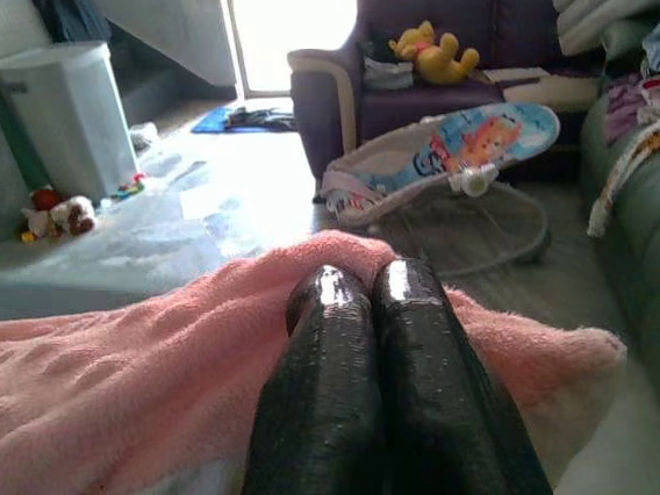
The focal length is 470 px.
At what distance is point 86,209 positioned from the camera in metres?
1.684

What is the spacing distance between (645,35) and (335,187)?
85.6cm

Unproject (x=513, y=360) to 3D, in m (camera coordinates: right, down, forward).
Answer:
(0.035, 0.022, 0.089)

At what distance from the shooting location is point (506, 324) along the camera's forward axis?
0.097 metres

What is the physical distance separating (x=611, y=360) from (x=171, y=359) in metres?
0.088

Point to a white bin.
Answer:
(57, 114)

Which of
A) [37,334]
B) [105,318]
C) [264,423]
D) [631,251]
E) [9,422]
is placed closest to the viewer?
[264,423]

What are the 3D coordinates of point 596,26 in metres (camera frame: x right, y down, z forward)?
(0.764, -0.634, 1.341)

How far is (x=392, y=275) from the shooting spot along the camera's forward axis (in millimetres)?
90

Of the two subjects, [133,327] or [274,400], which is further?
[133,327]

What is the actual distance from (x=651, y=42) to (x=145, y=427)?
4.529ft

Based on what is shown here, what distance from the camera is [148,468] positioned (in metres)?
0.088

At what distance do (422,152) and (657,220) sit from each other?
709 millimetres

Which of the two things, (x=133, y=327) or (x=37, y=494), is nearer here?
(x=37, y=494)

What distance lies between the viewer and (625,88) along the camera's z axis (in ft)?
3.636

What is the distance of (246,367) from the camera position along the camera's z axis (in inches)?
3.95

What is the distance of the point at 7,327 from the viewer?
0.188 m

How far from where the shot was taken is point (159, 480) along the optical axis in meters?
0.086
